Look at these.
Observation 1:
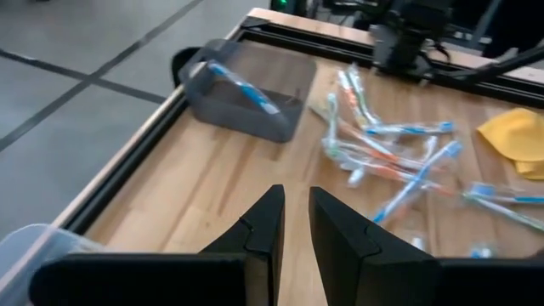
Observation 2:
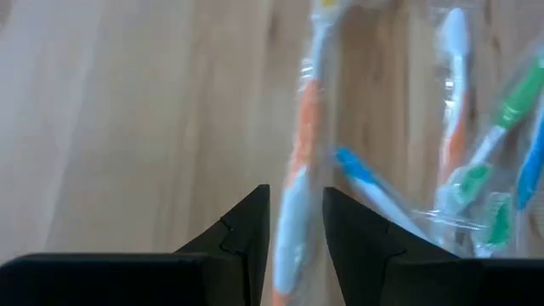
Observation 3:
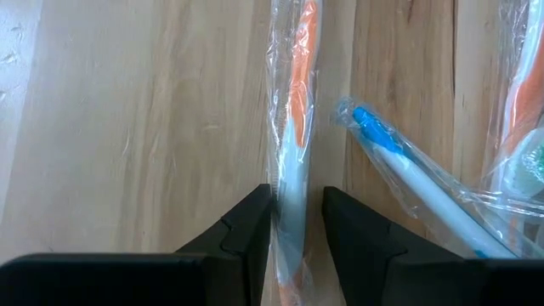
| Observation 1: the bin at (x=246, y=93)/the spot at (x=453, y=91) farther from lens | spot at (x=453, y=91) |
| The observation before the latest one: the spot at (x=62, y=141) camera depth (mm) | 136 |
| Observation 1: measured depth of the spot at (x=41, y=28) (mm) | 2285 |
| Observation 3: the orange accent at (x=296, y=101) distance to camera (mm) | 104 |
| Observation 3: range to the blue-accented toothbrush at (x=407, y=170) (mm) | 99 |
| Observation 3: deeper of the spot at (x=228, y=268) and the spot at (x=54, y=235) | spot at (x=54, y=235) |
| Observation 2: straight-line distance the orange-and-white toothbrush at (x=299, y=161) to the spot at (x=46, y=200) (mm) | 125 |
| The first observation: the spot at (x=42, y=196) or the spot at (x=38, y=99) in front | spot at (x=42, y=196) |
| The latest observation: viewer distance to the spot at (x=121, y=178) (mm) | 102 |
